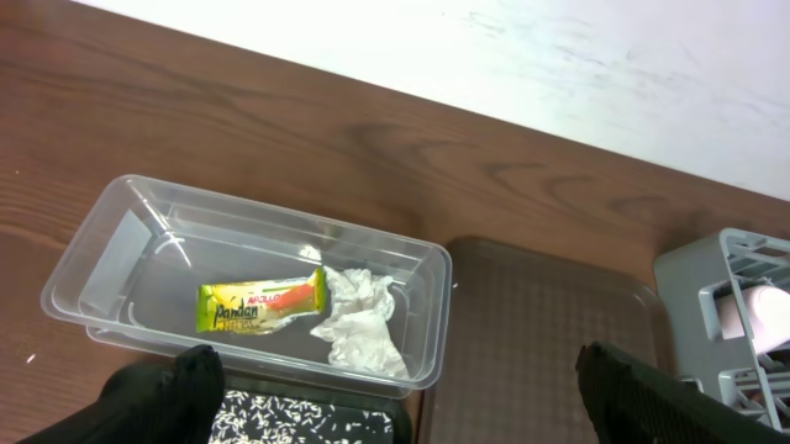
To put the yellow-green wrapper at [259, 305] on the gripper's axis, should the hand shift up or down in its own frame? Move the gripper down.
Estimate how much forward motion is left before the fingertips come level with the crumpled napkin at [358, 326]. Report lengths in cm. Roughly 24.3 cm ahead of the tips.
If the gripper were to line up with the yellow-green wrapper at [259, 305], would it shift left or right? From what I can see, left.
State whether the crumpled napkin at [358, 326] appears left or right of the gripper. From what I can see, left.
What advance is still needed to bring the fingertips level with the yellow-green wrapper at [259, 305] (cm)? The yellow-green wrapper at [259, 305] is 26.5 cm ahead.
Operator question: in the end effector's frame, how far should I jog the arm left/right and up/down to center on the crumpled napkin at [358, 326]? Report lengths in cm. Shift 3.8 cm to the left and 19.7 cm down.
